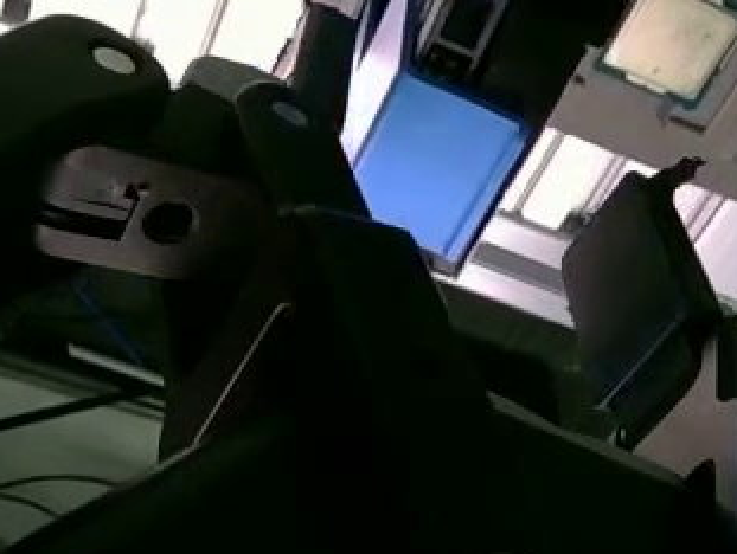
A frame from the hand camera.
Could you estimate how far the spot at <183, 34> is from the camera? The depth is 0.296 m.
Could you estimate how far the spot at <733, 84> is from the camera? The depth is 0.279 m.
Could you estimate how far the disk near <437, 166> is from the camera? The depth is 0.140 m.
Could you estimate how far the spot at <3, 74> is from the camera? The depth is 0.092 m.
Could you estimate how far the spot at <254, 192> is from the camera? The depth is 0.102 m.
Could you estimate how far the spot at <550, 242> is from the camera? The depth is 0.335 m.
